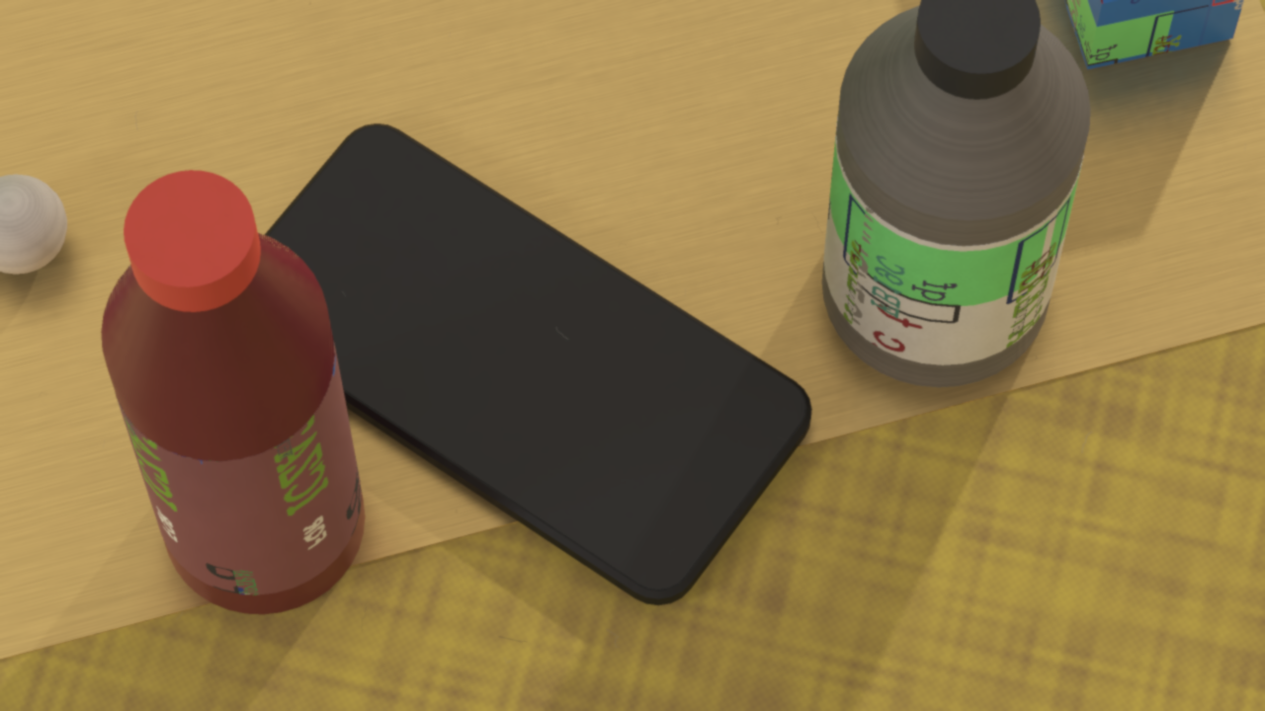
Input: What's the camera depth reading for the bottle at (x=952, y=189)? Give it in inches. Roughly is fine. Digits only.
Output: 36
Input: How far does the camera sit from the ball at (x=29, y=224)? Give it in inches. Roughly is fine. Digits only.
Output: 39
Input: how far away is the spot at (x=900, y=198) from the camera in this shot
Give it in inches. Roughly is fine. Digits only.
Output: 36
